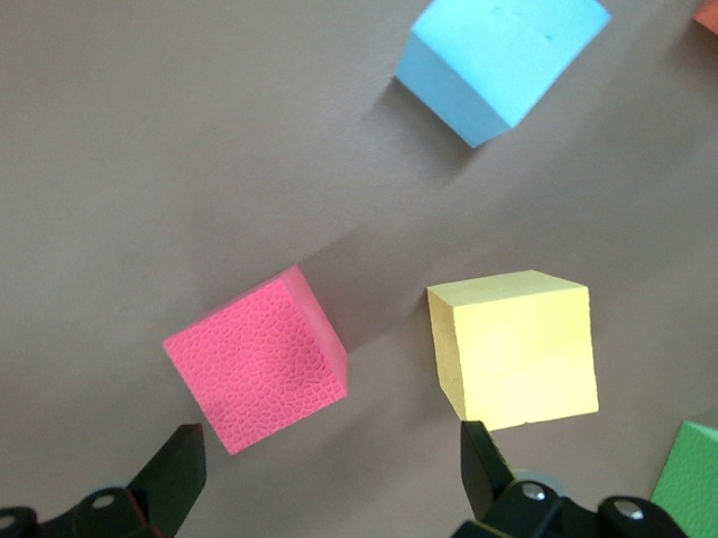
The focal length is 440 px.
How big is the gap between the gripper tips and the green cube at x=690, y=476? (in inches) Roughly 9.0 inches.
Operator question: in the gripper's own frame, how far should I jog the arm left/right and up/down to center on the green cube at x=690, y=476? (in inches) To center the green cube at x=690, y=476 on the tool axis, the gripper moves 8.0 inches right and 2.8 inches down.
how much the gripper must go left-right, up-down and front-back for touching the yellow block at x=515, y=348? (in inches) Head 3.2 inches right, 0.8 inches up and 1.3 inches forward.
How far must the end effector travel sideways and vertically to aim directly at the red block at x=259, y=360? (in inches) Correction is 1.3 inches left and 0.7 inches up.
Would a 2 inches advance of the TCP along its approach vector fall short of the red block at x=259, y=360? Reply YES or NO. NO
